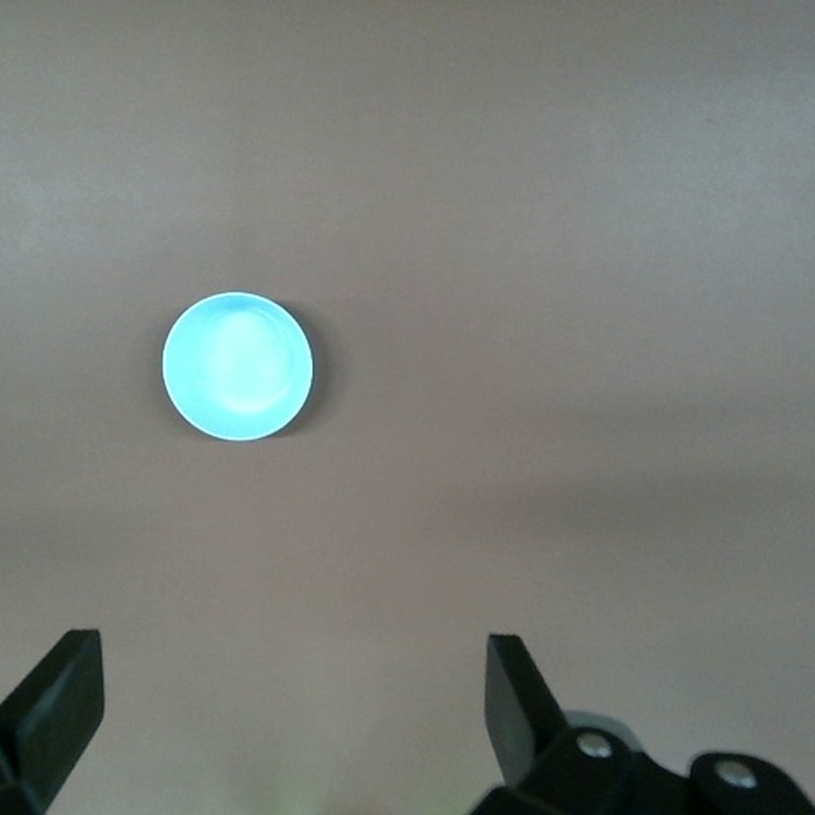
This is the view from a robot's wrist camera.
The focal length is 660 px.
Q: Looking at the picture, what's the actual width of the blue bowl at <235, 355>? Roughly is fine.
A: about 0.12 metres
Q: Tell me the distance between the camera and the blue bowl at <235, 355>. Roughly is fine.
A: about 0.56 metres
